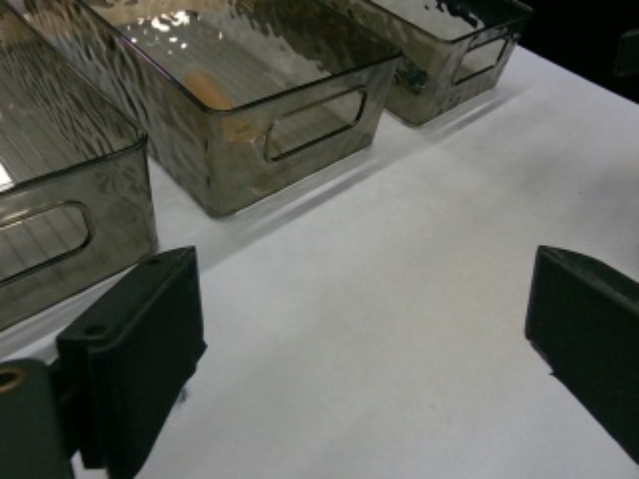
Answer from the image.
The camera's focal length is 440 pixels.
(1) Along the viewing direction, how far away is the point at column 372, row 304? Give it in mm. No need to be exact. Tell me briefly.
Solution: The depth is 243 mm.
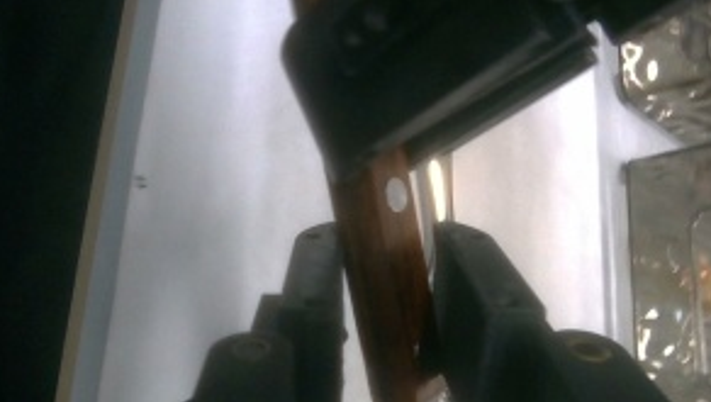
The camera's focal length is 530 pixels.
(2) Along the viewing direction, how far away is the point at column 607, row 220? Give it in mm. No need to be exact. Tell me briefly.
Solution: The depth is 266 mm.
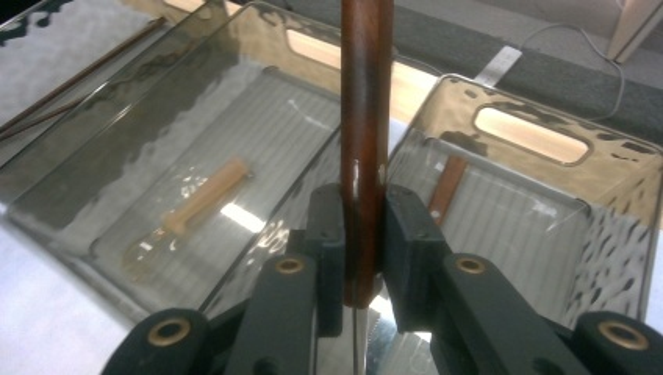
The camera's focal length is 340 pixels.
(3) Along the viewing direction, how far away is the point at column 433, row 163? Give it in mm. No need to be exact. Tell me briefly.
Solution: The depth is 307 mm.
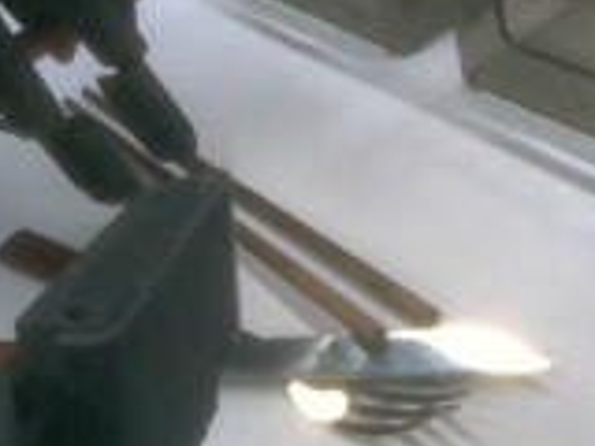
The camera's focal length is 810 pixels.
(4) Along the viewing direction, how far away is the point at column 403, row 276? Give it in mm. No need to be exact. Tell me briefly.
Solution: The depth is 274 mm.
